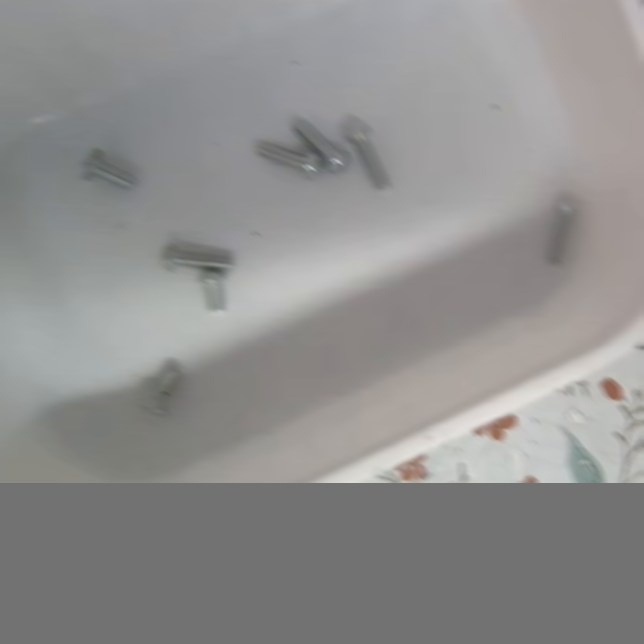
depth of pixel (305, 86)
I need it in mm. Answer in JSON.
{"answer_mm": 237}
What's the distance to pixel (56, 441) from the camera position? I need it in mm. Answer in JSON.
{"answer_mm": 243}
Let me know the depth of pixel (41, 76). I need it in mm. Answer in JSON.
{"answer_mm": 248}
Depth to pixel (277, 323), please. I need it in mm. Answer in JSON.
{"answer_mm": 232}
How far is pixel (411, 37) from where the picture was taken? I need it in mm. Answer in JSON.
{"answer_mm": 231}
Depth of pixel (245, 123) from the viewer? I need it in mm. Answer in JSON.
{"answer_mm": 239}
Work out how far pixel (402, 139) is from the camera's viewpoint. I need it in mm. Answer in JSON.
{"answer_mm": 229}
